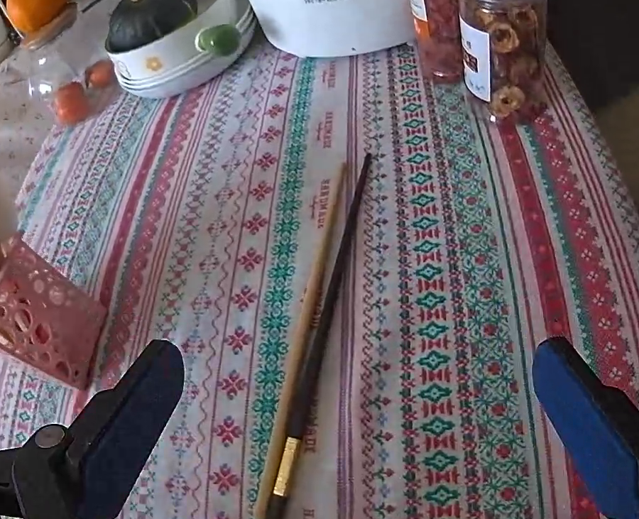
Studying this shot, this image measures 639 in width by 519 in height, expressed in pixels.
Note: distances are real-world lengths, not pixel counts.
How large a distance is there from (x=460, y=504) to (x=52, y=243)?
1.284ft

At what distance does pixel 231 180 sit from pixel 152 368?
0.828ft

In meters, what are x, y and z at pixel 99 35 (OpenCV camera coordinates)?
(-0.270, -0.258, 0.426)

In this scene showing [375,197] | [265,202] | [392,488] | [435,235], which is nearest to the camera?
[392,488]

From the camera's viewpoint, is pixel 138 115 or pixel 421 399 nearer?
pixel 421 399

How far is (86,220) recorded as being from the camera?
1.188 feet

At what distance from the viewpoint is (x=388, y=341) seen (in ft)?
0.766

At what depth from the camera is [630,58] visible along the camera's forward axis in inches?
21.34

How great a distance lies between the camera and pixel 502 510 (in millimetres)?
170

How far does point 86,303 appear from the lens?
28.6cm

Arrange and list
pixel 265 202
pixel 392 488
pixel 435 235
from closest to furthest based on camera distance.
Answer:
pixel 392 488, pixel 435 235, pixel 265 202

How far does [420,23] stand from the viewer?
11.22 inches

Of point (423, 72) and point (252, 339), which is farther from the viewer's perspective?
point (423, 72)

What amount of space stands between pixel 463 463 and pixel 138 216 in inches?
11.88

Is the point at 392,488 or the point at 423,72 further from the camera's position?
the point at 423,72

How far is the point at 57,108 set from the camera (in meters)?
0.448

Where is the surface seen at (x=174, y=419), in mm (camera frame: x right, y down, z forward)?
(-90, 99, 246)

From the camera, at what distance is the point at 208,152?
1.182 ft

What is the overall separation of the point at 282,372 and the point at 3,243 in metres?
0.185

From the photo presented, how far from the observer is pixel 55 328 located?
0.255 meters

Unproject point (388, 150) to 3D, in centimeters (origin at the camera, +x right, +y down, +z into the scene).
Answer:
(4.9, -7.8, 30.5)

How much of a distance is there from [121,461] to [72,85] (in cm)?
52.3

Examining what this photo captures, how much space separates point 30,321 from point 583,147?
0.388 meters
